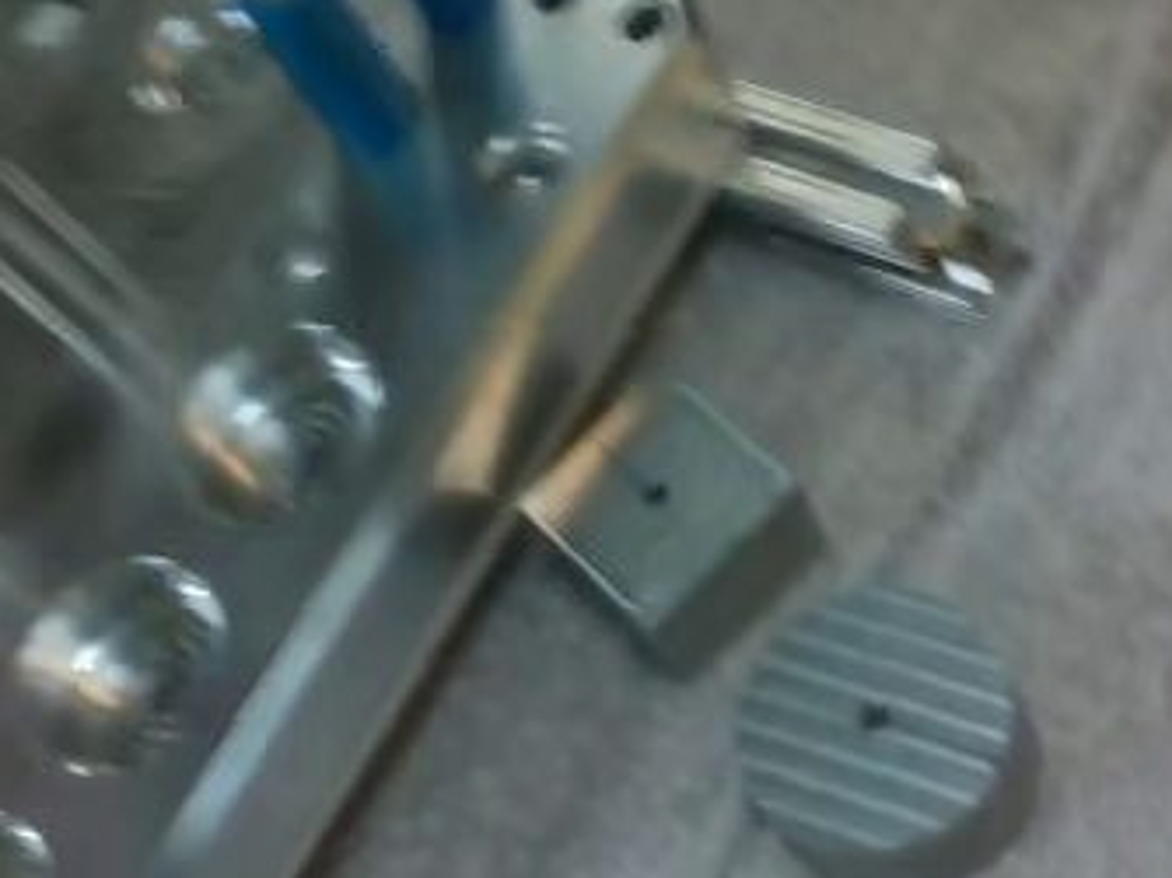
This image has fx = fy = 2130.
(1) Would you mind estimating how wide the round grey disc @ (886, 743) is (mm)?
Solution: About 54 mm.
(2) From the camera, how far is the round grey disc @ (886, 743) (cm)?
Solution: About 36.5 cm.
